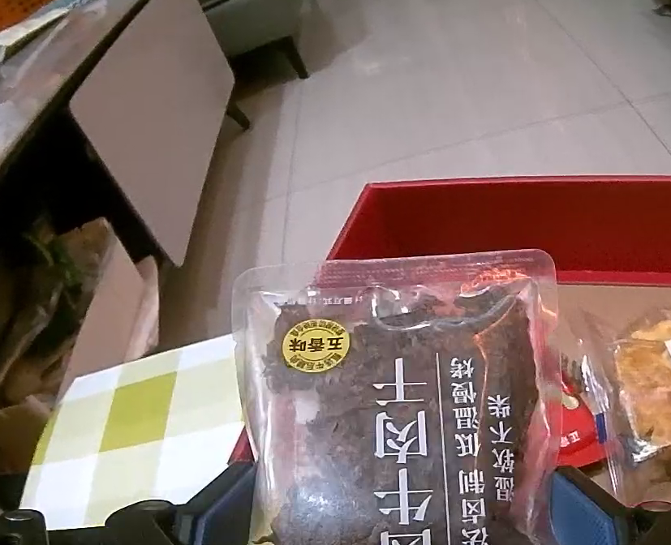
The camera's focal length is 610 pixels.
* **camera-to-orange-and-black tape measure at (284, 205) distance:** Can't see any orange-and-black tape measure.
* **red box pixel:** (614, 221)
* **yellow-green checked cloth (x, y):** (126, 422)
